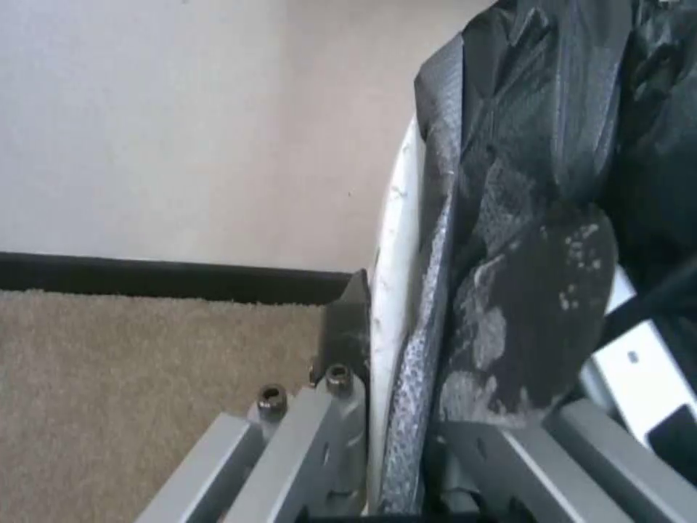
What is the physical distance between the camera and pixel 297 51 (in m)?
0.388

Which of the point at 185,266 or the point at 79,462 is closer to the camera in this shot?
the point at 79,462

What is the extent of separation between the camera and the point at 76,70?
1.212 feet

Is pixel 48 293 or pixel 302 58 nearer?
pixel 302 58

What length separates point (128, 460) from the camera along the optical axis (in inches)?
16.48

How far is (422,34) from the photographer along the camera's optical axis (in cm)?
39.2

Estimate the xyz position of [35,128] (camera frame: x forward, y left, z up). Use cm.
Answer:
(39.5, 35.3, 11.6)

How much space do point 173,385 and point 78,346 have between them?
139 millimetres

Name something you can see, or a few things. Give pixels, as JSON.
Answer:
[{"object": "trash bin", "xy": [395, 277]}, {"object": "bag film", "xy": [508, 181]}]

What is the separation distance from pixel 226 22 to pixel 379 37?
0.163 metres

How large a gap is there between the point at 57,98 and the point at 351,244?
1.246ft

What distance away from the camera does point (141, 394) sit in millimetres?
464

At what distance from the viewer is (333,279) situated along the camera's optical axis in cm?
57.5

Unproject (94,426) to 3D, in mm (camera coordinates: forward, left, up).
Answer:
(432, 313, -149)

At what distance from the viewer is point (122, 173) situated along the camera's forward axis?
44.2cm

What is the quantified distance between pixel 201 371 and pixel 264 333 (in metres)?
0.098

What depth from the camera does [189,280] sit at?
0.538 m

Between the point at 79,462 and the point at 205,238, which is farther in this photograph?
the point at 205,238
